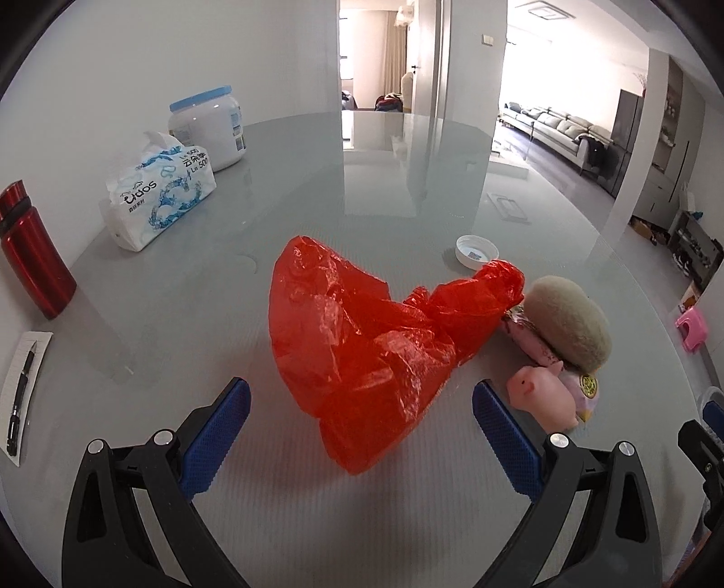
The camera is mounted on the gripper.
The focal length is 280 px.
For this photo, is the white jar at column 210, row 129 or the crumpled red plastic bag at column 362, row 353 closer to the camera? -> the crumpled red plastic bag
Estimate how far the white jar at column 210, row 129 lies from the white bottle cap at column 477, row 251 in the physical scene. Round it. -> about 44 centimetres
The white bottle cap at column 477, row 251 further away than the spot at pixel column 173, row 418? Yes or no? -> yes
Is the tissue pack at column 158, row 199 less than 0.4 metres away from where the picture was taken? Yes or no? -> yes
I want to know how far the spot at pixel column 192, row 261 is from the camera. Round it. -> about 24 centimetres
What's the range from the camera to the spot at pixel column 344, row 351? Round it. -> about 9 centimetres
